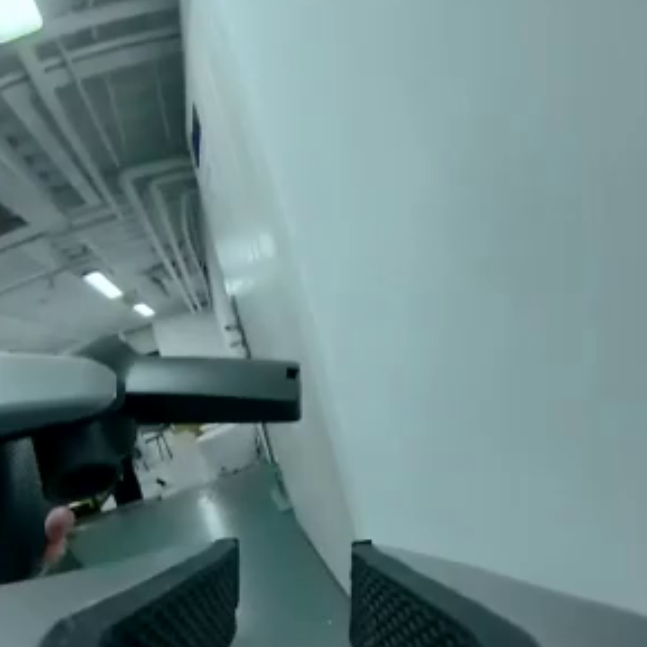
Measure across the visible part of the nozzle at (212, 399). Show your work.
Real span ≈ 3.5 cm
Opposite edges: (212, 359), (212, 422)
Span in the image = 422 − 359 = 63 px
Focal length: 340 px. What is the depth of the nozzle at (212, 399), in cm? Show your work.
Depth = focal length × real span / span in the image = 340 × 3.5 / 63 = 18.9 cm
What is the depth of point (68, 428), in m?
0.14
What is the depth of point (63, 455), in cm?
13.7
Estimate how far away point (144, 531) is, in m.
2.07
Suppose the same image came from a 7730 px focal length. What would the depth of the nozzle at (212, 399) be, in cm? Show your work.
Depth = focal length × real span / span in the image = 7730 × 3.5 / 63 = 429.4 cm
